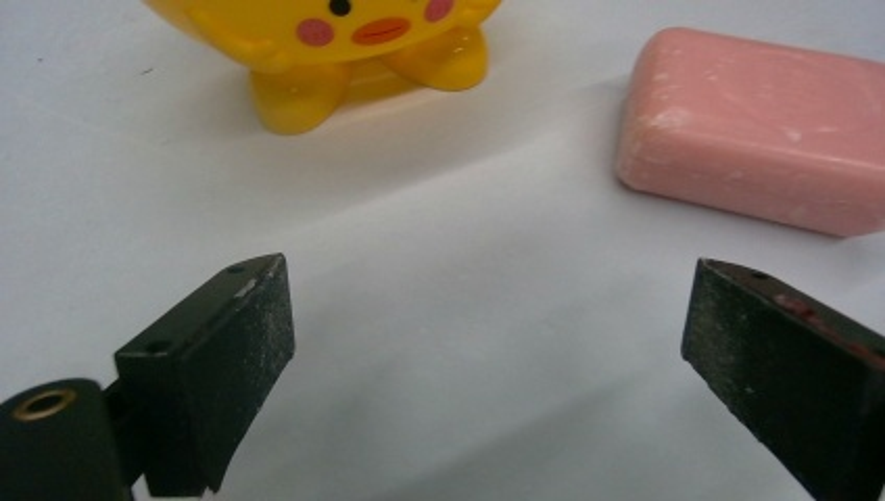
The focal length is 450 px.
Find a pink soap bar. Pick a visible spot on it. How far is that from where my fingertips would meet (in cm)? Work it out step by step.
Where the fingertips would meet: pixel (481, 280), depth ≈ 11.4 cm
Pink soap bar: pixel (754, 132), depth ≈ 12.1 cm
Ahead = object depth − fingertip depth = 12.1 − 11.4 = 0.7 cm
Right of the fingertips ≈ 7.4 cm
Down from the fingertips ≈ -3.9 cm
Distance = √(ahead² + right² + down²) = √(0.7² + 7.4² + (-3.9)²) = 8.4 cm
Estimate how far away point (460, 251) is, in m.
0.135
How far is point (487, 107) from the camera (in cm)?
16.4
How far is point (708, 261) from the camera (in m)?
0.085
